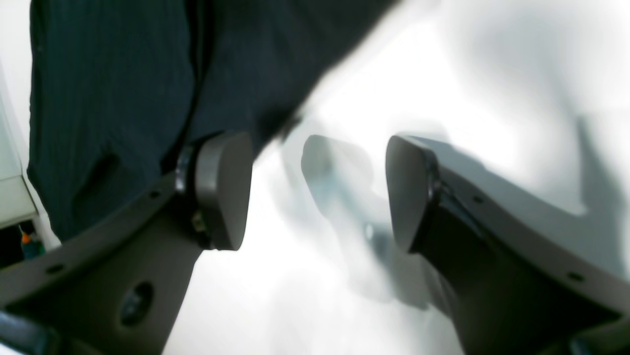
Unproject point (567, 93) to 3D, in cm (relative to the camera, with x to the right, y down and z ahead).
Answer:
(7.4, -2.5, 7.9)

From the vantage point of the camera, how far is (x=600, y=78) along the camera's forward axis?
2.91 inches

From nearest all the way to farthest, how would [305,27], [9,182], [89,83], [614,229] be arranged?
[614,229], [305,27], [89,83], [9,182]

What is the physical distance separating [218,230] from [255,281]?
127mm

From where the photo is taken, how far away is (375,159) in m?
0.119

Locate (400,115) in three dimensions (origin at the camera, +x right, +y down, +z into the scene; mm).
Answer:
(34, -25, 107)

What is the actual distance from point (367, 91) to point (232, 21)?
0.085m

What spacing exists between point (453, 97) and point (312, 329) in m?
0.159

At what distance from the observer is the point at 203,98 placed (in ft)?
0.561

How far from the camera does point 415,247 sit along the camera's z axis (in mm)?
84

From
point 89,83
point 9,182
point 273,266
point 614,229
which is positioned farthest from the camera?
point 9,182

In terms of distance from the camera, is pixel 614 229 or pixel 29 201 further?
pixel 29 201

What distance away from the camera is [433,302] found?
12.3cm

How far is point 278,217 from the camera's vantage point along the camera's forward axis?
6.45 inches

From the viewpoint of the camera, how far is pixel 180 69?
17.7 centimetres

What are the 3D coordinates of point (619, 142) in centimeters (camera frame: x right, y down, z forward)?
(8.7, -1.0, 7.6)

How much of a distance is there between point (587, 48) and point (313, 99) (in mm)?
94

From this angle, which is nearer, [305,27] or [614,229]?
[614,229]

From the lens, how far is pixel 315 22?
0.116 m

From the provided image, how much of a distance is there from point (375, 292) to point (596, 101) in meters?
0.114

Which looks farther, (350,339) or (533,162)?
(350,339)

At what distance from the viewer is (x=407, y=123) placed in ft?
0.351

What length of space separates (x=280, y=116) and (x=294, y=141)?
15mm
